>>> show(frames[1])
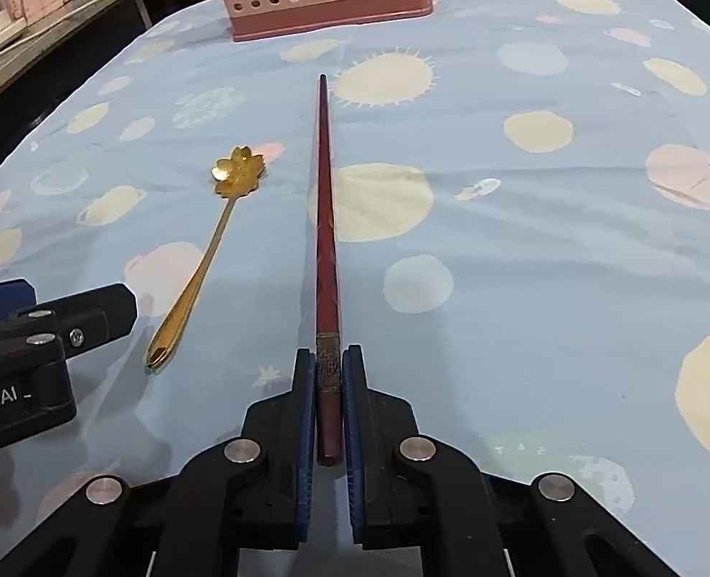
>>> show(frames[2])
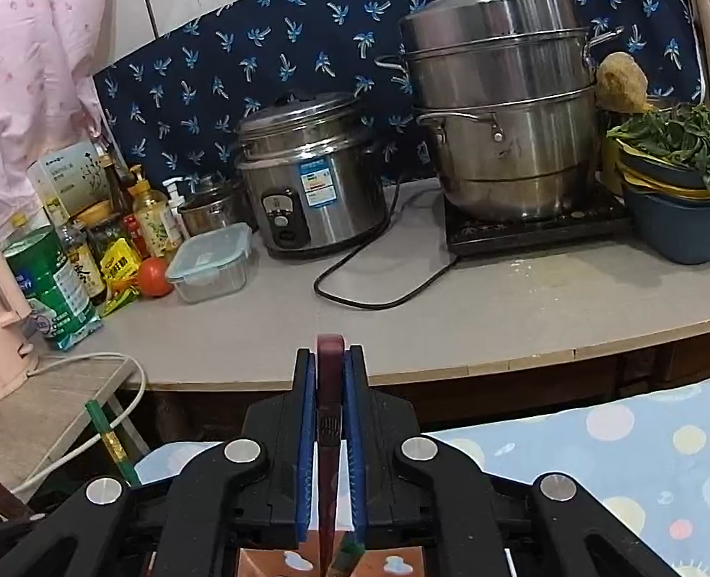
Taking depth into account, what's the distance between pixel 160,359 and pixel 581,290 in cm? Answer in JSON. {"answer_cm": 57.7}
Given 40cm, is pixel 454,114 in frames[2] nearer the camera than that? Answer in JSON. {"answer": false}
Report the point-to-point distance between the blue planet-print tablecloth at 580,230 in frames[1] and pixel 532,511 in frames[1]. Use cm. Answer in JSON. {"answer_cm": 12.0}
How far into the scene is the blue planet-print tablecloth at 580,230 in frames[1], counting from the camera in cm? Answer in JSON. {"answer_cm": 15.5}
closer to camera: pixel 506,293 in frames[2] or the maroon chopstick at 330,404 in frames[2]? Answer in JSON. {"answer": "maroon chopstick at 330,404 in frames[2]"}
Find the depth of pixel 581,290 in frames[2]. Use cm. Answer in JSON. {"answer_cm": 50.3}
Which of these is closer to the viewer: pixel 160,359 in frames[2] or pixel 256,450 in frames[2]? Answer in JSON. {"answer": "pixel 256,450 in frames[2]"}
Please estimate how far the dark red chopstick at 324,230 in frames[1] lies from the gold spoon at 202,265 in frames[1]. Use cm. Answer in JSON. {"answer_cm": 5.6}
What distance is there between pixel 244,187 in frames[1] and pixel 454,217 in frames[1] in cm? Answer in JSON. {"answer_cm": 10.0}
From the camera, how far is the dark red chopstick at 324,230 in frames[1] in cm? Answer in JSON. {"answer_cm": 16.6}
